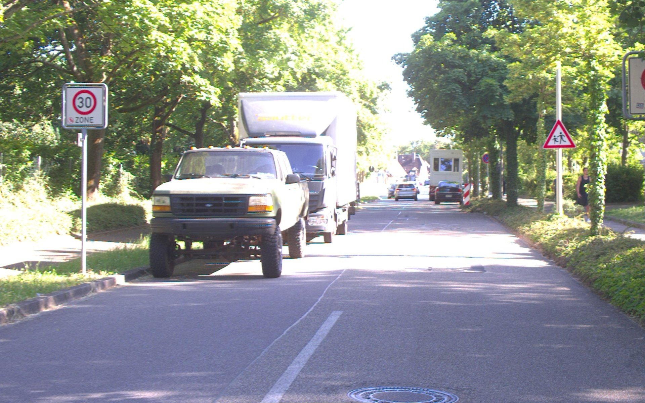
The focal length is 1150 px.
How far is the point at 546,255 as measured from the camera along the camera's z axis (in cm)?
2375

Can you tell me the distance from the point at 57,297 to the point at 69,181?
1831 centimetres

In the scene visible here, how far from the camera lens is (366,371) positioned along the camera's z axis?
9085 mm

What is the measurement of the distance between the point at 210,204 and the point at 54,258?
495 cm

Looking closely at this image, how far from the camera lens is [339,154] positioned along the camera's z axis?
91.6 ft

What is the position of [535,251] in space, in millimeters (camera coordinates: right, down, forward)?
(4662, 1156, 24906)

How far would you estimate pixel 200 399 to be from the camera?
26.2 ft

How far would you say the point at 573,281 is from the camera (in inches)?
705

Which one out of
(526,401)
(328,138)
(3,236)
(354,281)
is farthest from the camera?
(328,138)

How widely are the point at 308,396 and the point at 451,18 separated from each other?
39934mm

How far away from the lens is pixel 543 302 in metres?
14.8

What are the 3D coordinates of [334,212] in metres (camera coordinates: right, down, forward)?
(0.32, 0.34, 26.56)

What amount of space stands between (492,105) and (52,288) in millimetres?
30734

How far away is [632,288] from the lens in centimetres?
1452

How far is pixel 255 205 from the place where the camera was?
17476 millimetres

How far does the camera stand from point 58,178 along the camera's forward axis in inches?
1209

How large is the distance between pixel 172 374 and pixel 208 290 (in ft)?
22.2

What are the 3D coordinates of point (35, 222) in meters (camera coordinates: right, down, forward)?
(-6.01, 0.52, 24.27)

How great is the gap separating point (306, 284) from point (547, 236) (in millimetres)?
11566

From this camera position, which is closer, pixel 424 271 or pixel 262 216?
pixel 262 216

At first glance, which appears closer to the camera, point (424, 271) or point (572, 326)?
point (572, 326)

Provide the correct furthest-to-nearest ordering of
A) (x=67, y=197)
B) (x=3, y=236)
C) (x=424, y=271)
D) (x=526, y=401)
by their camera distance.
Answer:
(x=67, y=197) → (x=3, y=236) → (x=424, y=271) → (x=526, y=401)
